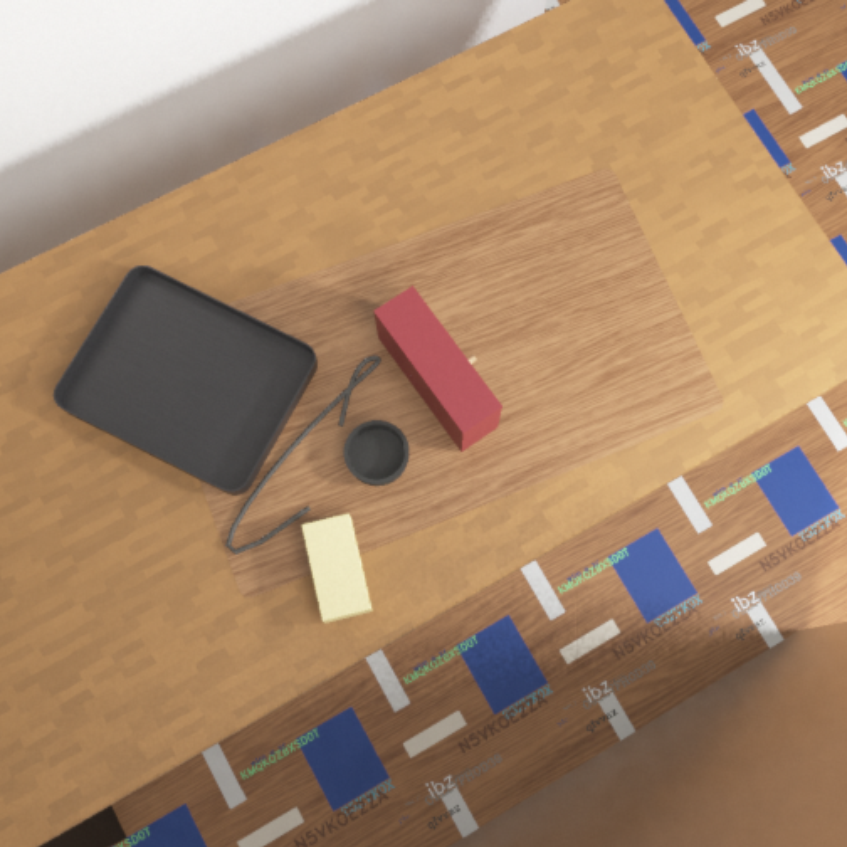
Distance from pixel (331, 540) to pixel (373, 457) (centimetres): 10.0 cm
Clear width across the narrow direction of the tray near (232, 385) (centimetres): 16.9 cm
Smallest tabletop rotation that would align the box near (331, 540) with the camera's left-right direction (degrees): 77°
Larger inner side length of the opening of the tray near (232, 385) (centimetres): 21.6 cm
